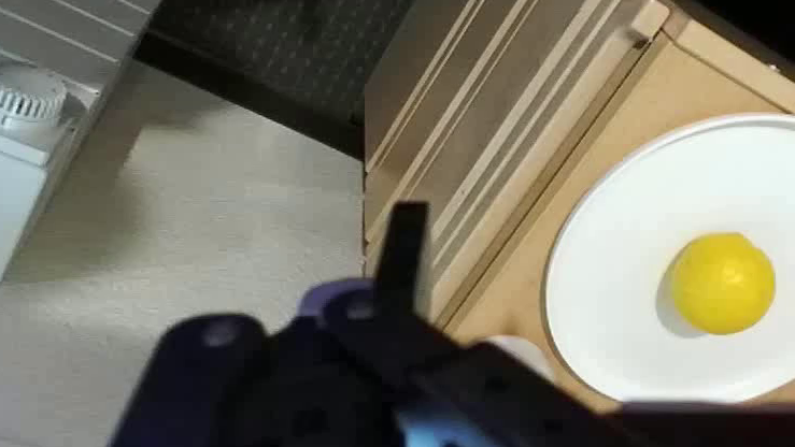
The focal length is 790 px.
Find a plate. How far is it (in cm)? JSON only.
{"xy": [727, 178], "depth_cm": 55.3}
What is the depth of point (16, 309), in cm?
67.8
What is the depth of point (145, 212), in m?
0.877
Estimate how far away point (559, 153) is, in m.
0.559
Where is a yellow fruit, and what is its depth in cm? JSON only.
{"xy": [722, 283], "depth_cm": 56.0}
